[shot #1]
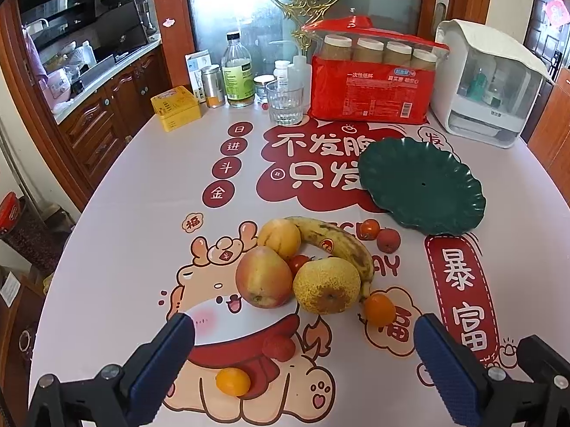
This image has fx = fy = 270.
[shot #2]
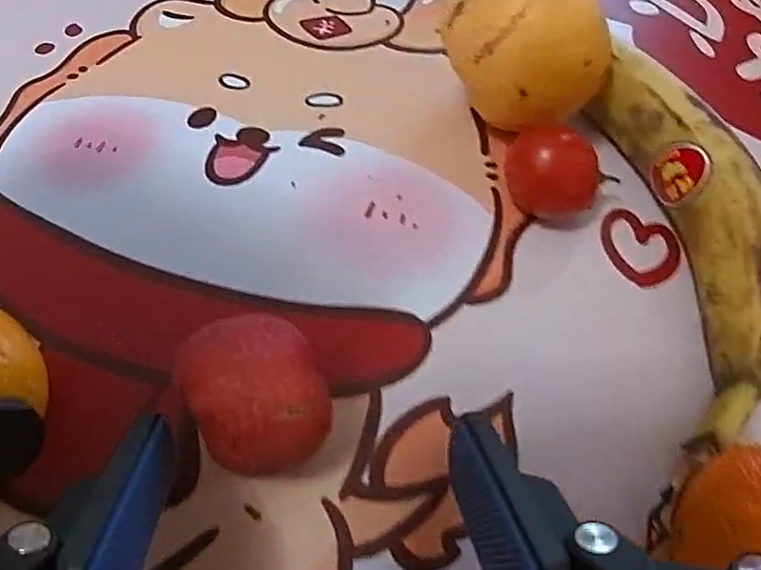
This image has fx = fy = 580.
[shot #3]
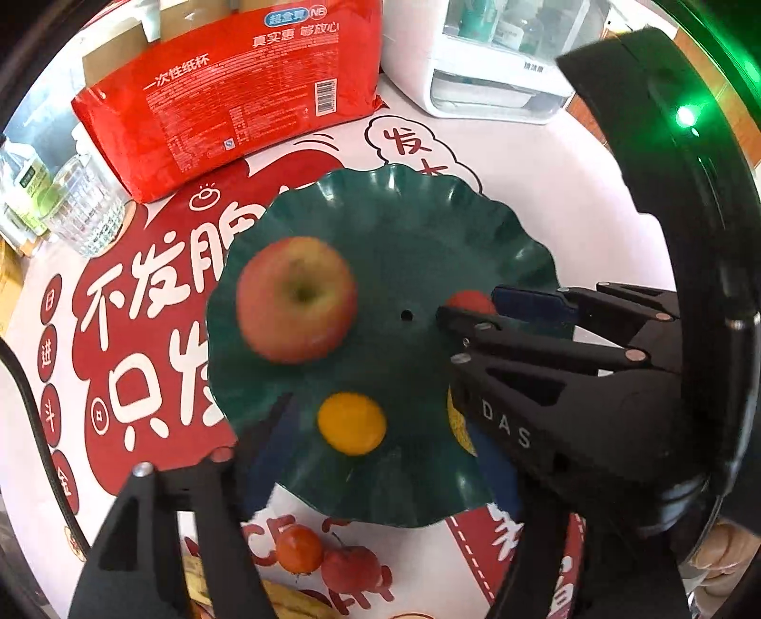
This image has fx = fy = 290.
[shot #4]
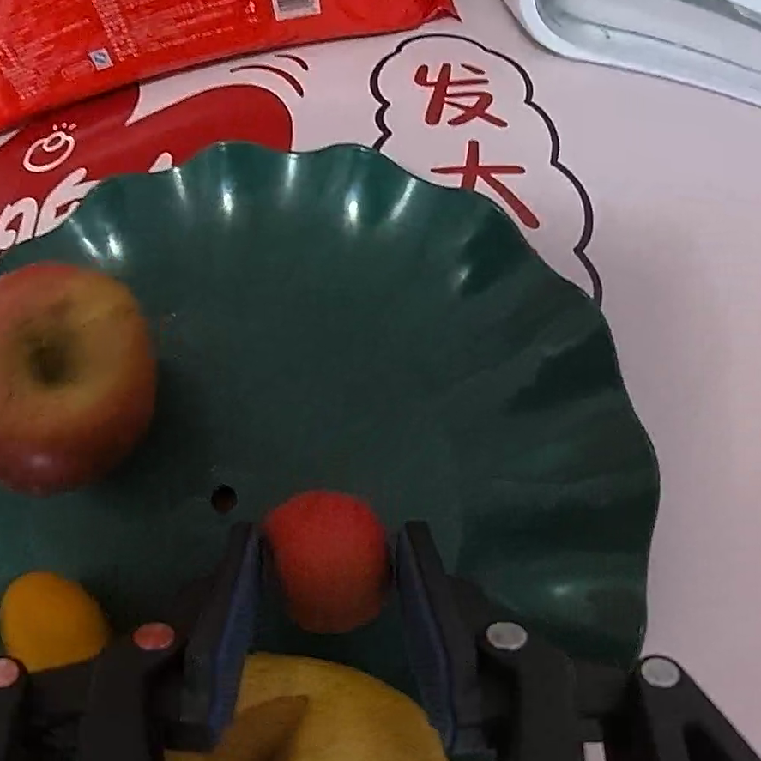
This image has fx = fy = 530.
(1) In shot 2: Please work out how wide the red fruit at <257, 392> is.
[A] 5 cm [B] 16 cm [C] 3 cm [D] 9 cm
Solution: C
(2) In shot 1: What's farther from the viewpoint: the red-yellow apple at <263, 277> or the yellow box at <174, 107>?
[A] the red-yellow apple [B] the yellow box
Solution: B
